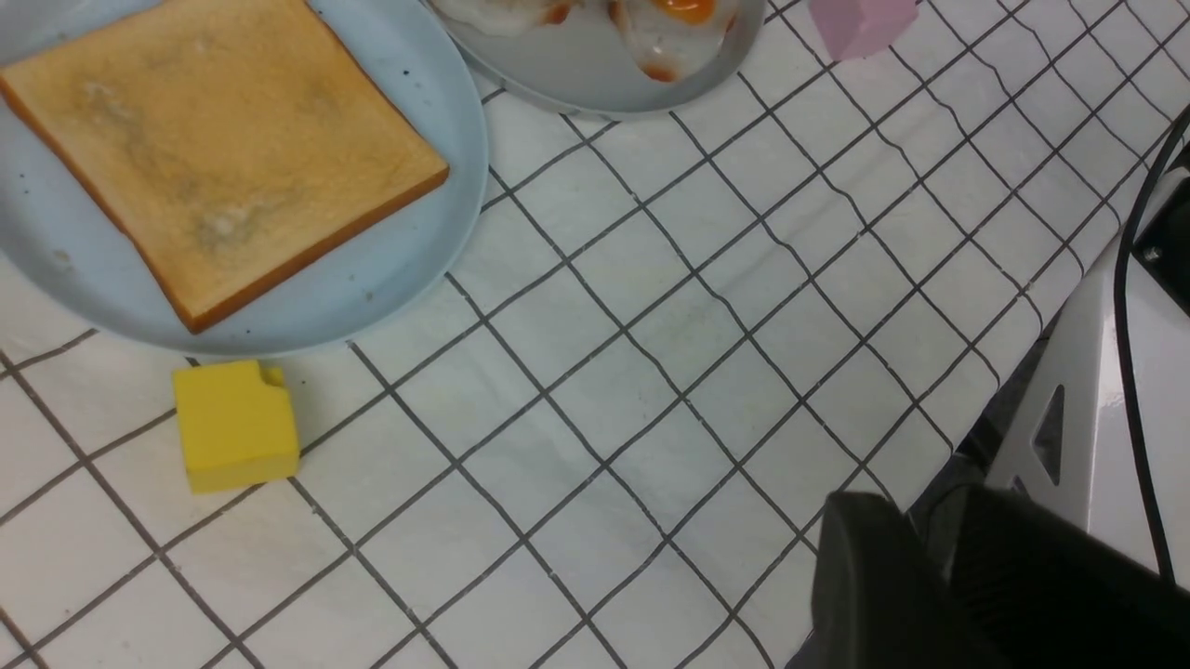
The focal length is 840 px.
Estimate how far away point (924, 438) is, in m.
0.415
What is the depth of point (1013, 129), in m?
0.502
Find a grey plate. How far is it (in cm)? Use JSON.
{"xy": [563, 66], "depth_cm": 41.2}
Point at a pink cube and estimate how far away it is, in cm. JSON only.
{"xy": [852, 31], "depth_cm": 44.5}
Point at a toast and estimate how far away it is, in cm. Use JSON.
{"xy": [229, 136], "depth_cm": 32.0}
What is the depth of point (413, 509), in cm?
32.9
